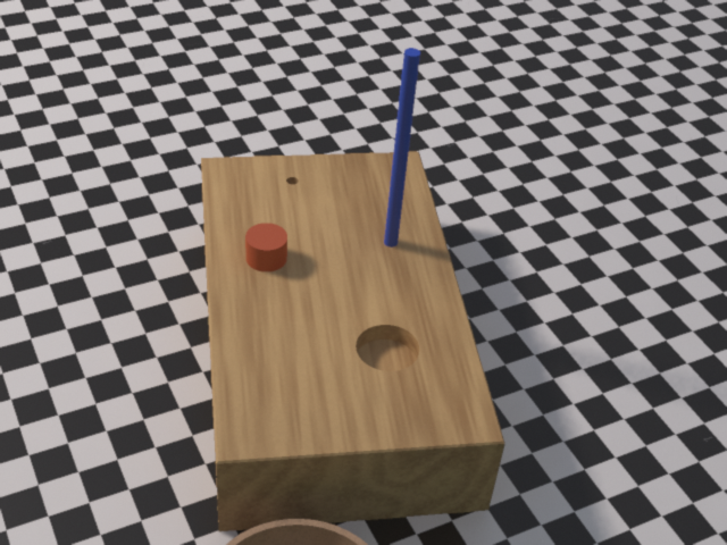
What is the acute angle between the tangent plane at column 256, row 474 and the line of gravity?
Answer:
0 degrees.
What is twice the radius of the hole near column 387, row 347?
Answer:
0.02m.
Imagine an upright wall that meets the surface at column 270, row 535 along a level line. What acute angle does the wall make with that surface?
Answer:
5 degrees.
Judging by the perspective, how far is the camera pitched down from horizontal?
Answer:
43 degrees.
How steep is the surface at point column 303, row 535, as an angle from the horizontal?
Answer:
82 degrees.
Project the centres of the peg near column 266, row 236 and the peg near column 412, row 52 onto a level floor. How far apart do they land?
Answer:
0.04m.
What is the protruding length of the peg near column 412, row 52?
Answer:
0.07m.
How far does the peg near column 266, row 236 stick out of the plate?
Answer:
0.01m.
